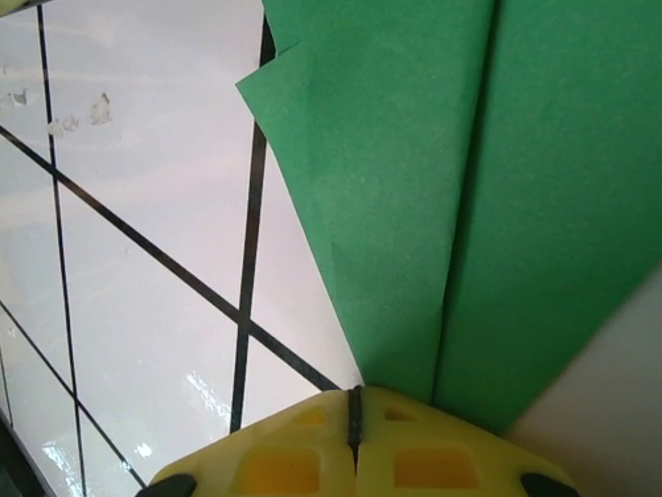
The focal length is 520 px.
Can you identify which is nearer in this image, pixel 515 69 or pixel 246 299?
pixel 515 69

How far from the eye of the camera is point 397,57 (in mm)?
71

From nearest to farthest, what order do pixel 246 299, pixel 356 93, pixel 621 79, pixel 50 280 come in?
pixel 621 79, pixel 356 93, pixel 246 299, pixel 50 280

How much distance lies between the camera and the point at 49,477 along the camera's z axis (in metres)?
0.292

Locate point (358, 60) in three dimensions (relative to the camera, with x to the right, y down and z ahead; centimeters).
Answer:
(0.4, -2.8, 7.6)

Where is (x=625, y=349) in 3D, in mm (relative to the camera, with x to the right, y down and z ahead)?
(36, 12, 63)

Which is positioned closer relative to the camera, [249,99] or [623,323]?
[623,323]

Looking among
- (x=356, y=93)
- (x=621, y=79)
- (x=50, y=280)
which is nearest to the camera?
(x=621, y=79)

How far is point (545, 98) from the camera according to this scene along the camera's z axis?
60 mm

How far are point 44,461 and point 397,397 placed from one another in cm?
27.9

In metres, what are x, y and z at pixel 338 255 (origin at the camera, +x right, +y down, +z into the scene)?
(0.001, 0.001, 0.090)

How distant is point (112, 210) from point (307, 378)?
8.0 cm

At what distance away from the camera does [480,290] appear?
73 millimetres

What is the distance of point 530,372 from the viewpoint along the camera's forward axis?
0.236 feet

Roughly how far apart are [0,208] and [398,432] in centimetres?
21.8

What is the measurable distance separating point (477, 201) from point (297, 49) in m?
0.039

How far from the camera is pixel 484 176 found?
0.068m

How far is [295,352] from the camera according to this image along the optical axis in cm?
10.8

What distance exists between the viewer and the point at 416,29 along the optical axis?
6.8 cm

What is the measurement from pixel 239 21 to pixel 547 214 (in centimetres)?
6.4

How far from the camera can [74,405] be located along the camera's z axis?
0.225m

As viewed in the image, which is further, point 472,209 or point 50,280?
point 50,280

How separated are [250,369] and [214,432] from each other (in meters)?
0.032
